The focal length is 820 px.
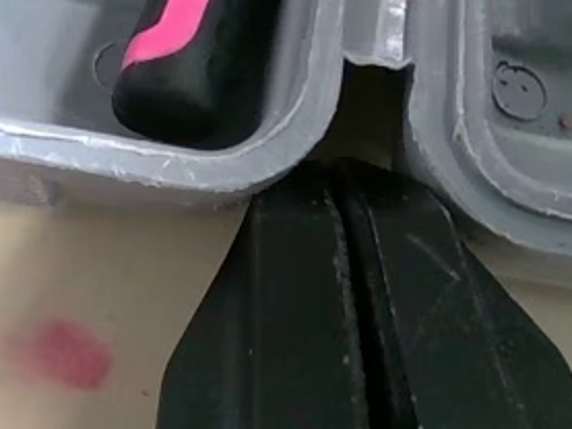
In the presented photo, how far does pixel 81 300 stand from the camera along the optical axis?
0.306 feet

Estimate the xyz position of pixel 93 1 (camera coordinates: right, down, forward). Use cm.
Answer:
(-2.3, -2.6, 9.5)

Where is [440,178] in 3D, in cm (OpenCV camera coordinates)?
(1.5, -0.4, 7.8)

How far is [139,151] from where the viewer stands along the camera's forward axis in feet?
0.248

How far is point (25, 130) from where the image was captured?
7.6 centimetres

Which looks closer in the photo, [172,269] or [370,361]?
[370,361]

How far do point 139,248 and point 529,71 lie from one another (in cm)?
5.3

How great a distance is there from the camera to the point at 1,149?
2.97 inches

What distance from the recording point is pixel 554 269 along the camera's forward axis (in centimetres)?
8.5

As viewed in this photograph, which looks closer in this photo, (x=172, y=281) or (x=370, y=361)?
(x=370, y=361)

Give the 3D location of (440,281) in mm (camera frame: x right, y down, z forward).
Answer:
(13, 5, 70)

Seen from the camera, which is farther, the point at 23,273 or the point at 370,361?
the point at 23,273

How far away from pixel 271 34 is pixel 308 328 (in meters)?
0.038

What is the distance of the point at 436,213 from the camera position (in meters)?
0.078

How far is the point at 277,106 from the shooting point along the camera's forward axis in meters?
0.081

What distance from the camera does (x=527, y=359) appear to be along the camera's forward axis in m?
0.065

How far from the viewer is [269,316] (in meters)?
0.065
